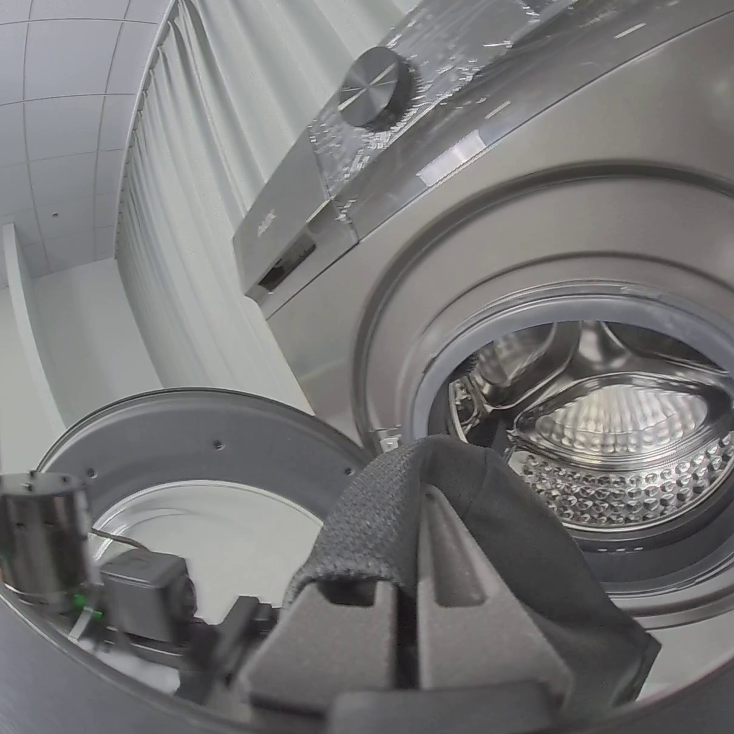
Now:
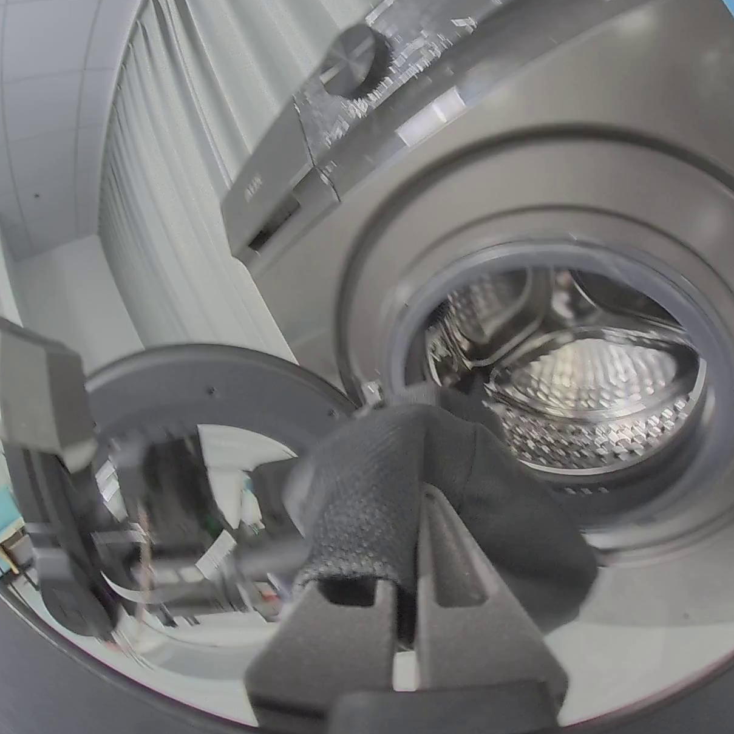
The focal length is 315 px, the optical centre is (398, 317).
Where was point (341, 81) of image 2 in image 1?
[360, 111]
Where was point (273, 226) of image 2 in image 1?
[287, 264]
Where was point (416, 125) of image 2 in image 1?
[443, 160]
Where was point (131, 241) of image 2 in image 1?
[148, 269]
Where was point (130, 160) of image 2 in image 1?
[149, 189]
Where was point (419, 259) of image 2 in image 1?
[446, 307]
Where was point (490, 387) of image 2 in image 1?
[512, 433]
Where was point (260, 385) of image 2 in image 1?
[269, 437]
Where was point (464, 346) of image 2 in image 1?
[485, 390]
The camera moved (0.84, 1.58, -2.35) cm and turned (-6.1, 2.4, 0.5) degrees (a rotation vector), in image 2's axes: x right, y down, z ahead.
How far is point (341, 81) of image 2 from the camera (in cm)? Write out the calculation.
Same point in image 1: (360, 111)
Lens distortion: too large to triangulate
Estimated depth ≈ 20.3 cm
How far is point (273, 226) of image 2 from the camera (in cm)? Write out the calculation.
Same point in image 1: (287, 264)
Lens distortion: too large to triangulate
Estimated depth ≈ 33.4 cm
